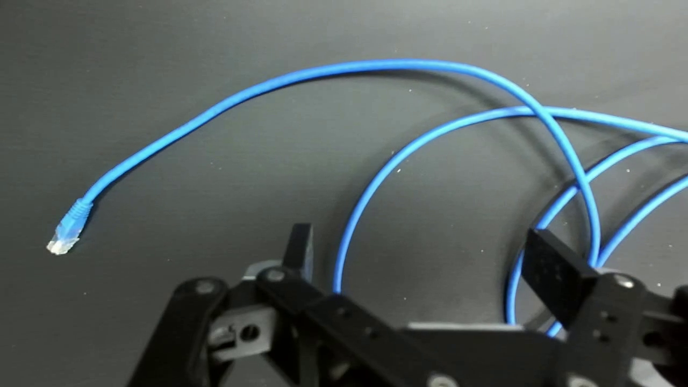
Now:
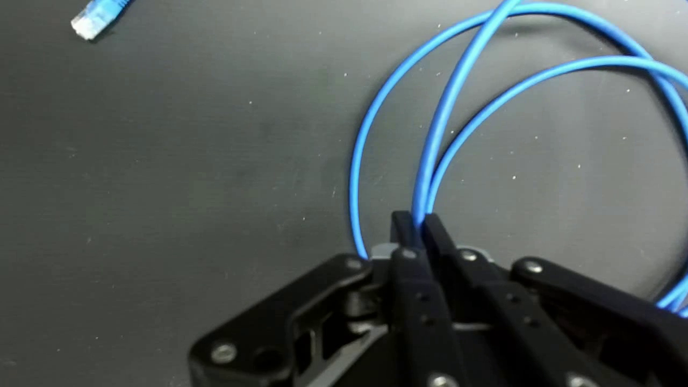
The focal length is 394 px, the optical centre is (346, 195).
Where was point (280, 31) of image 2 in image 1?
[418, 232]
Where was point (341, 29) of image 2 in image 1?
[471, 213]
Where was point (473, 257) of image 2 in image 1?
on the gripper
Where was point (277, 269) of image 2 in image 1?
out of view
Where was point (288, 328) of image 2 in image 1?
on the gripper
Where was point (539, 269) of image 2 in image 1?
on the gripper
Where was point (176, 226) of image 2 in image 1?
out of view
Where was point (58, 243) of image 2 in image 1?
out of view
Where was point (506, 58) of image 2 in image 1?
[626, 189]
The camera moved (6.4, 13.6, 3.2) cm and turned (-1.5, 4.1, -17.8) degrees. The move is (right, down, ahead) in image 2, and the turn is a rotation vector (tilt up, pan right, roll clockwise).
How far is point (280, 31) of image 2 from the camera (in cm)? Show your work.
Same point in image 1: (418, 232)
Lens distortion: small
With the camera's turn undone = (418, 232) rotated by (1.5, -4.1, 17.8) degrees = (377, 237)
Parallax in y = 237 - 31 = 206 px
Pixels from centre = 237 - 195 = 42 px
Depth = (focal length × move down - pixels from centre × move ahead) / parallax = (394 × 13.6 - 42 × 3.2) / 206 = (5358.4 - 134.4) / 206 = 5224 / 206 = 25.4 cm
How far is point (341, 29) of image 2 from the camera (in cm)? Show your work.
Same point in image 1: (471, 213)
Lens distortion: small
With the camera's turn undone = (471, 213) rotated by (1.5, -4.1, 17.8) degrees = (431, 235)
Parallax in y = 235 - 29 = 206 px
Pixels from centre = 235 - 195 = 40 px
Depth = (focal length × move down - pixels from centre × move ahead) / parallax = (394 × 13.6 - 40 × 3.2) / 206 = (5358.4 - 128) / 206 = 5230.4 / 206 = 25.4 cm
